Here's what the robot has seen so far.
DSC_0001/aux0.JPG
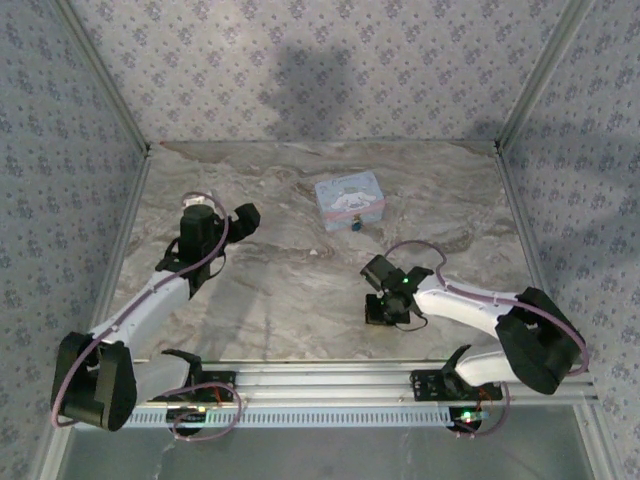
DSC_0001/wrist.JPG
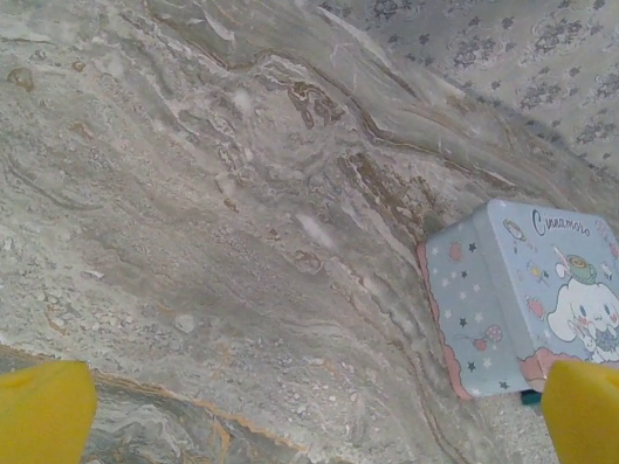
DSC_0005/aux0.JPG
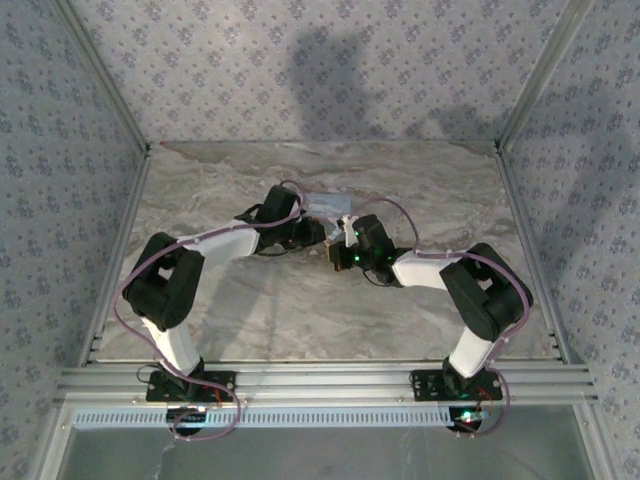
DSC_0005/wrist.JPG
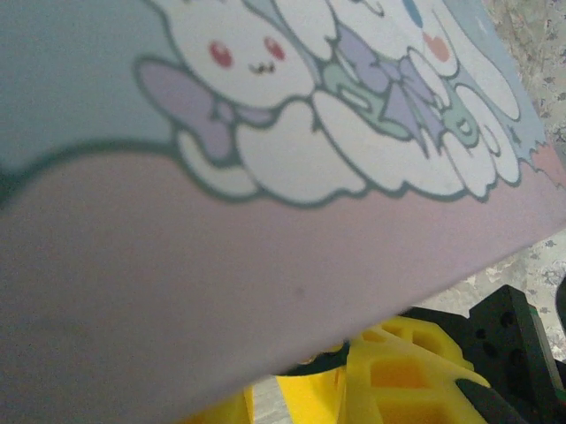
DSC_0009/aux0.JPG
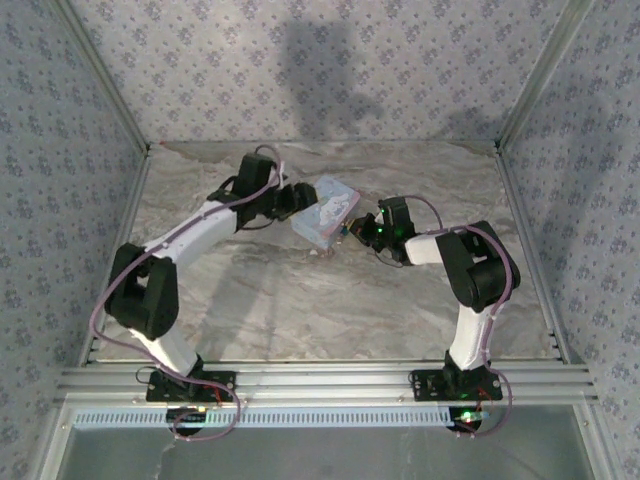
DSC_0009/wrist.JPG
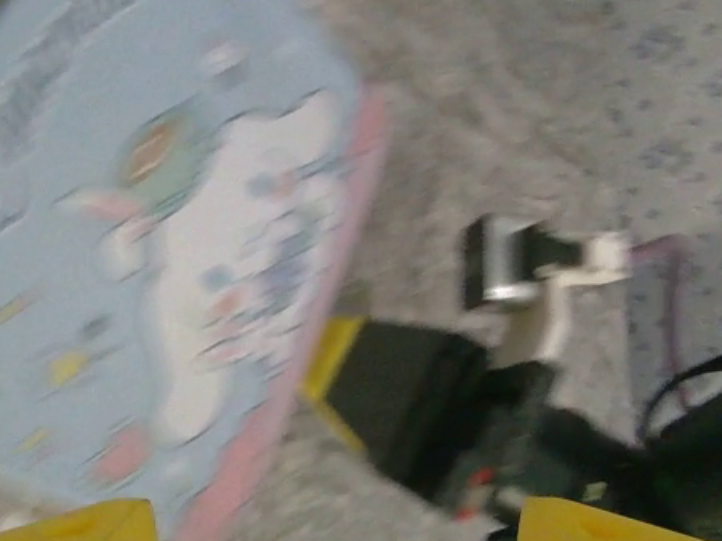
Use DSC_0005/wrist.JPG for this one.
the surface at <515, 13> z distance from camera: 14.9 inches
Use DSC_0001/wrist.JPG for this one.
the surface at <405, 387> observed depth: 12.3 inches
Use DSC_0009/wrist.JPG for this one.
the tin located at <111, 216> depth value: 6.4 inches
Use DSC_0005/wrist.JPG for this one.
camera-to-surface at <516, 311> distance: 4.4 inches
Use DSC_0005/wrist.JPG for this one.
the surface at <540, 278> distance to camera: 21.1 inches
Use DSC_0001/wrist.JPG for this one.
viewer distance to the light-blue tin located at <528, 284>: 11.7 inches
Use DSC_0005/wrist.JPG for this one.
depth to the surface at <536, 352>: 4.3 inches
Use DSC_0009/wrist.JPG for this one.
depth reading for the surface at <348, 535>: 12.9 inches
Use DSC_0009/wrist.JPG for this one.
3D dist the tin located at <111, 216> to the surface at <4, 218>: 1.1 inches
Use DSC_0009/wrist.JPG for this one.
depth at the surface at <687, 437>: 8.2 inches
